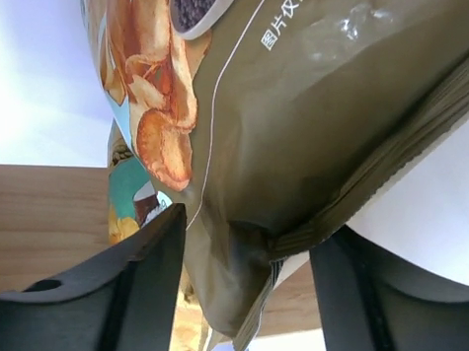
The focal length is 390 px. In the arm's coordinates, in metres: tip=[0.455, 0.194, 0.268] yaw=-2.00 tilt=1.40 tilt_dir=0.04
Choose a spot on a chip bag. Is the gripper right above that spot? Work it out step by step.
Chip bag: at (281, 61)
Spot straight below the gripper: (245, 214)
Error right in the picture: about 0.065 m
Error up in the picture: about 0.030 m
Picture right, in the arm's axes = (cos(yaw), sin(yaw)) = (cos(-2.00), sin(-2.00)) = (-0.416, -0.909)
Picture up, in the arm's axes = (-sin(yaw), cos(yaw)) = (0.909, -0.416)
Move = error right * picture right + error up * picture up = 0.065 * (-0.416, -0.909) + 0.030 * (0.909, -0.416) = (0.000, -0.072) m
Target = tip + move = (0.455, 0.194) + (0.000, -0.072) = (0.455, 0.122) m
Length of the move = sqrt(0.000^2 + (-0.072)^2) = 0.072 m
Lined up (within 0.02 m)? 0.072 >= 0.02, so no
